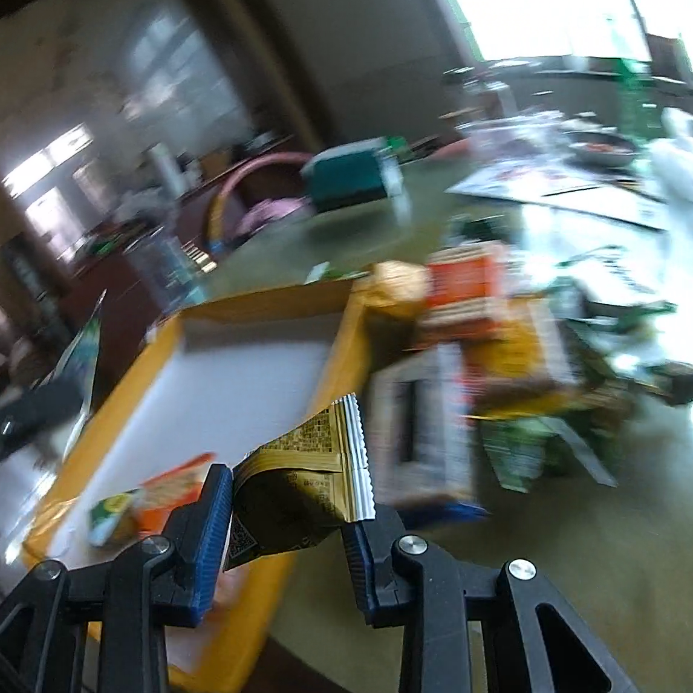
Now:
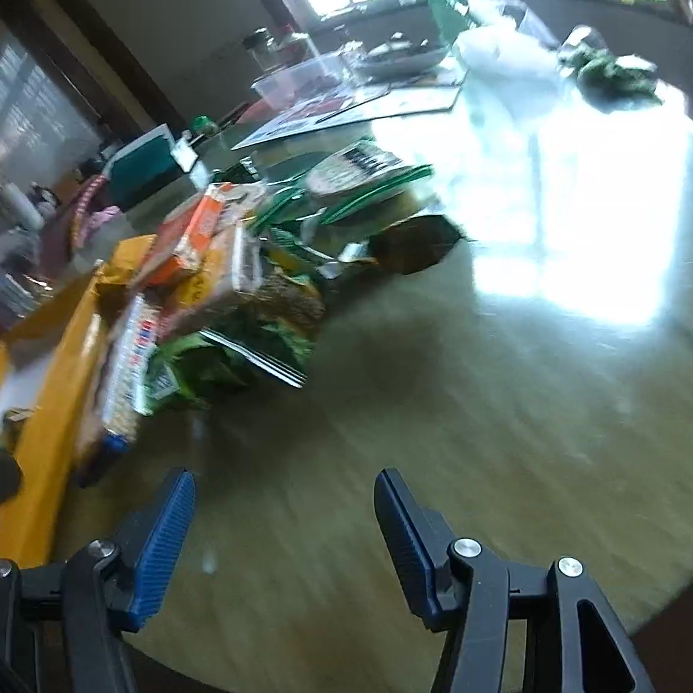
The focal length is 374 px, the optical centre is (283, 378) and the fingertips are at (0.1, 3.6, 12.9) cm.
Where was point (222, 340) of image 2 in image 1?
[563, 434]
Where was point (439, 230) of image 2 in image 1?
out of view
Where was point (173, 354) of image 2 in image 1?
[532, 435]
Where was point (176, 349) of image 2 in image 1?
[532, 431]
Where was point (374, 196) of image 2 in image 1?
[638, 319]
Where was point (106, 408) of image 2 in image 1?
[450, 470]
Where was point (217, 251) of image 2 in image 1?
[517, 325]
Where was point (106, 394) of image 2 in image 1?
[440, 451]
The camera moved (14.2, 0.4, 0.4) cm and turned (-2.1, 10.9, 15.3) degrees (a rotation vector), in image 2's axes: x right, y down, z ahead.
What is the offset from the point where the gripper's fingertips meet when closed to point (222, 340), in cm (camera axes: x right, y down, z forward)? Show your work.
Same point in image 1: (563, 434)
Lens distortion: too large to triangulate
Depth by eye ≈ 17.0 cm
Right of the camera = (x − centre x) × depth / focal length = (222 − 283) × 17.0 / 374 = -2.8 cm
Down from the camera = (y − centre y) × depth / focal length = (340 − 378) × 17.0 / 374 = -1.7 cm
Offset = (right, down, depth) − fingertips = (-2.8, -1.7, 17.0) − (0.1, 3.6, 12.9) = (-2.9, -5.3, 4.1) cm
Between the fingers? no
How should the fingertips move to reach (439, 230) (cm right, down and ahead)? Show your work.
Same point in image 1: out of view, so can't triangulate
Depth by eye ≈ 14.7 cm
Right of the camera ≈ 6.9 cm
Down from the camera ≈ -6.6 cm
Offset = (right, down, depth) − fingertips = (6.9, -6.6, 14.7) − (0.1, 3.6, 12.9) = (6.8, -10.2, 1.8) cm
Between the fingers? no
